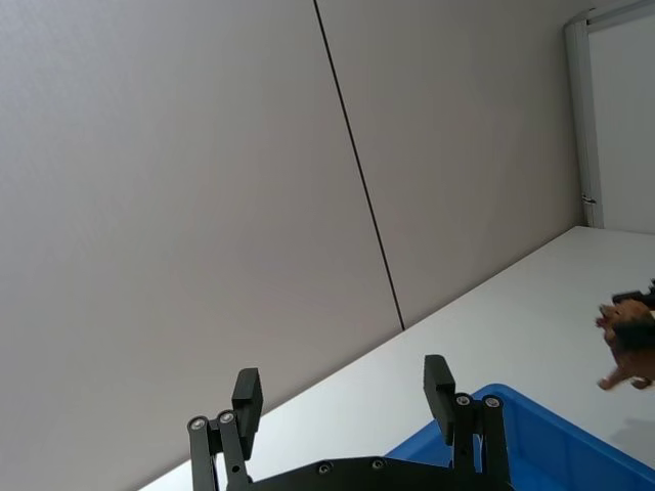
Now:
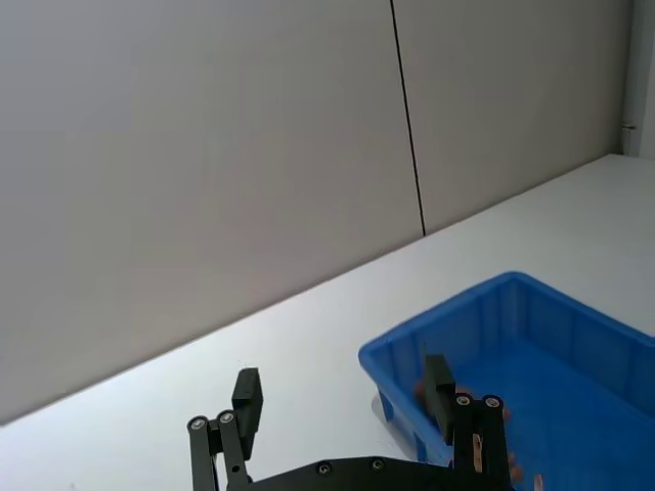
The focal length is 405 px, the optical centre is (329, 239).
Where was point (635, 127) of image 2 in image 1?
[594, 201]
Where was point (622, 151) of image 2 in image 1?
[587, 223]
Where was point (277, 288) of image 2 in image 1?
hidden
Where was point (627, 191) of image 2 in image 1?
[598, 267]
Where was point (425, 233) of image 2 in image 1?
[404, 327]
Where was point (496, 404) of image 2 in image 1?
on the gripper
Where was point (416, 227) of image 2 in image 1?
[393, 322]
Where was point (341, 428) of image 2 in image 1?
out of view
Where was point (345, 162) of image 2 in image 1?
[314, 267]
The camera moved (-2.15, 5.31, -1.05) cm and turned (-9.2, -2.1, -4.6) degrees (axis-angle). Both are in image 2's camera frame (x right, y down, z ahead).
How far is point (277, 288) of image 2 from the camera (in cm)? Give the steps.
In image 1: hidden, so can't triangulate
Depth ~ 55.3 cm
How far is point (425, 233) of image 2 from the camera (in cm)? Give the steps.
In image 1: (404, 327)
Lens distortion: small
Corrected for the turn = (404, 327) rotated by (9.2, 2.1, 4.6) degrees = (413, 267)
Parallax in y = 267 - 233 = 34 px
Pixels from centre = 267 - 239 = 28 px
Depth = (focal length * move down - pixels from centre * move ahead) / parallax = (405 * 5.31 - 28 * (-1.05)) / 34 = (2150.55 - (-29.4)) / 34 = 2179.95 / 34 = 64.1 cm
